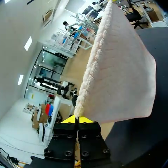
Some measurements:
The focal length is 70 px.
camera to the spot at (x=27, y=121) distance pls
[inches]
The camera is 77.4 inches from the spot at (x=27, y=121).

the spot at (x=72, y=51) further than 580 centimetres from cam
No

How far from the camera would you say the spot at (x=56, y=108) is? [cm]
The spot at (x=56, y=108) sits about 139.9 centimetres away.

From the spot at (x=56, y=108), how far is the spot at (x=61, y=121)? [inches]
Roughly 52.6 inches in a straight line.

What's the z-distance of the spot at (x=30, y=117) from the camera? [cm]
Around 229.8 centimetres.

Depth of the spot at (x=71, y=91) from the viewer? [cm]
The spot at (x=71, y=91) sits about 252.0 centimetres away.

